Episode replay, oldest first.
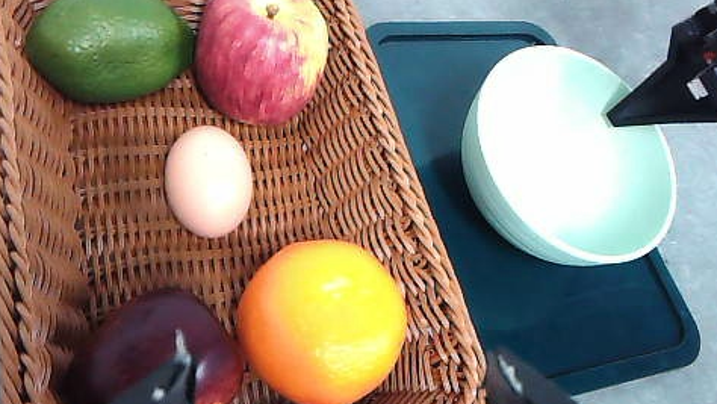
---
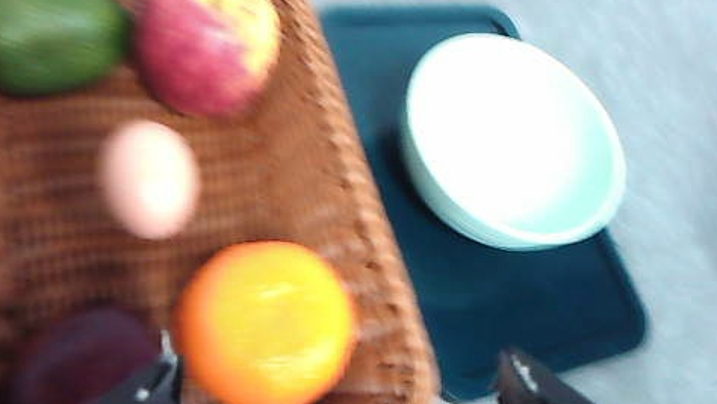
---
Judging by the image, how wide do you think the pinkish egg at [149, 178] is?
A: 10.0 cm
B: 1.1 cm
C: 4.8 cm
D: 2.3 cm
C

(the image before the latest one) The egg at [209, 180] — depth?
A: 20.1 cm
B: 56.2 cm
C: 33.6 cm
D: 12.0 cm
C

